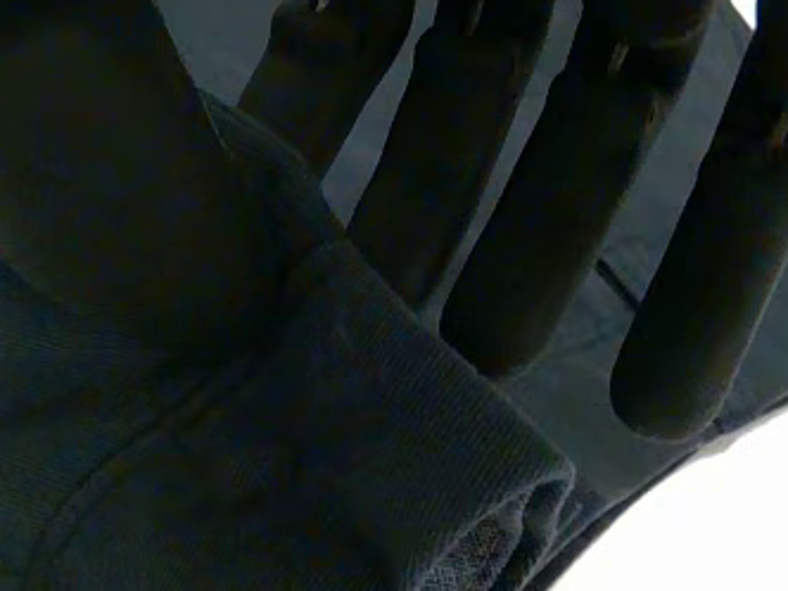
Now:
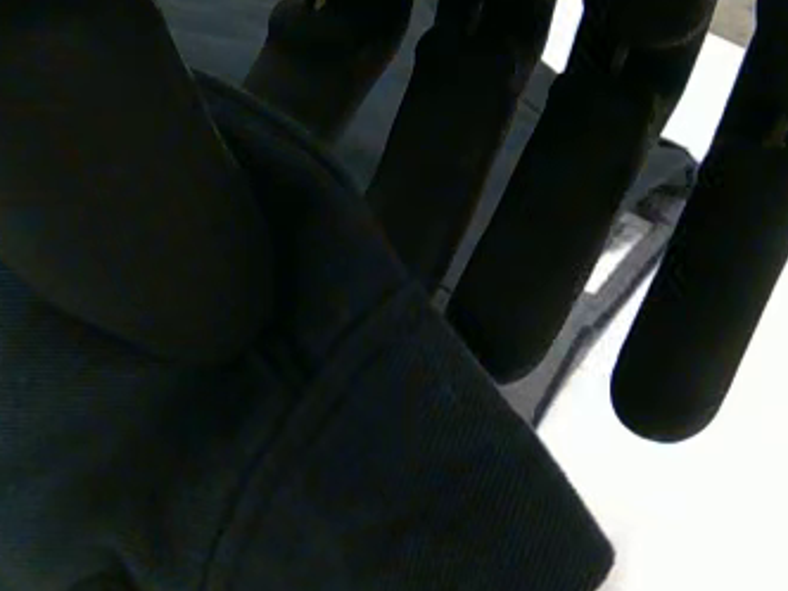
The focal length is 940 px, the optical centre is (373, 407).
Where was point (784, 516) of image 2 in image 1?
[726, 548]
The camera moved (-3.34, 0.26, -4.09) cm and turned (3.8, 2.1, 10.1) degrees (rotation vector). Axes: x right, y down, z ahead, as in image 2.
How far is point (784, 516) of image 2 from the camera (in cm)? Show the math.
Same point in image 1: (726, 548)
Lens distortion: small
With the camera's turn undone = (726, 548) rotated by (-3.8, -2.1, -10.1) degrees = (715, 549)
Disparity in x = 715 − 784 = -69 px
Pixels from centre = 715 − 373 = 342 px
Depth = (focal length × move right − pixels from centre × move ahead) ÷ disparity = (940 × (-3.34) − 342 × (-4.09)) ÷ (-69) = (-3139.6 − (-1398.78)) ÷ (-69) = -1740.82 ÷ (-69) = 25.2 cm
